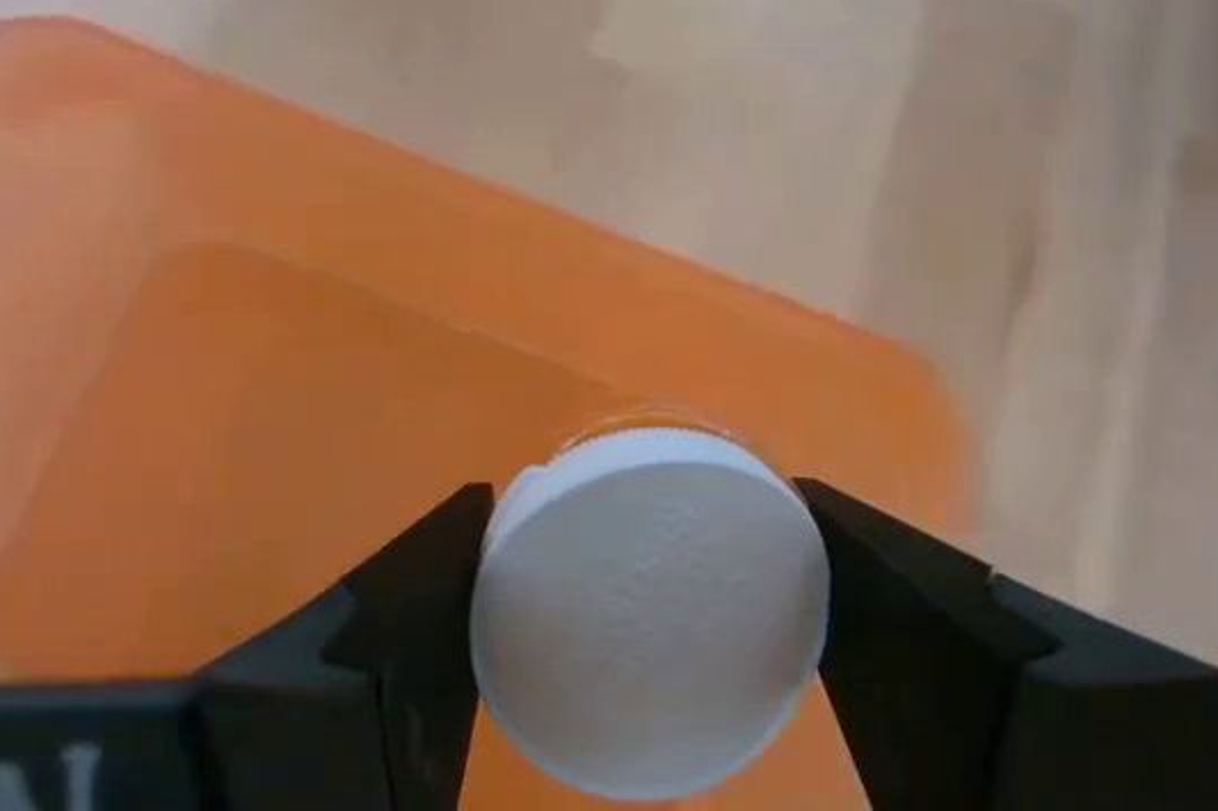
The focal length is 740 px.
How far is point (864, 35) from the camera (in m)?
0.226
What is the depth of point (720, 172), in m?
0.208
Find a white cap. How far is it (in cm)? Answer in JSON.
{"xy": [650, 620], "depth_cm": 8.2}
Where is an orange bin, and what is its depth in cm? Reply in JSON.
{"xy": [222, 330], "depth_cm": 17.8}
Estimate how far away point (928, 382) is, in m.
0.205
